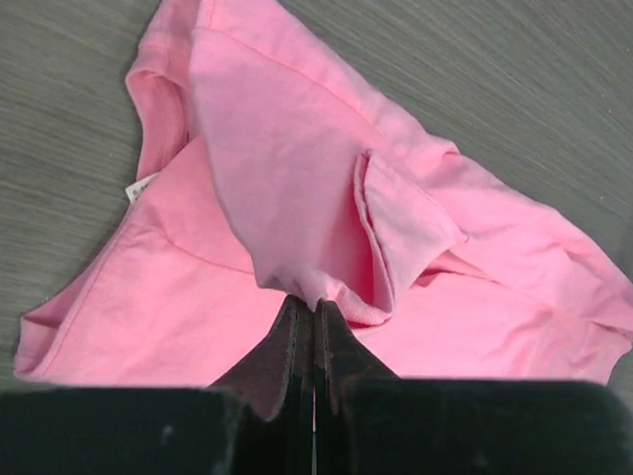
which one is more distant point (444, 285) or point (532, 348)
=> Point (532, 348).
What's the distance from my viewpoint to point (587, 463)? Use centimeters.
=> 3.0 cm.
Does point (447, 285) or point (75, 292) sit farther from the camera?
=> Point (447, 285).
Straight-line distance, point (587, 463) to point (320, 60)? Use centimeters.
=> 27.7 cm.
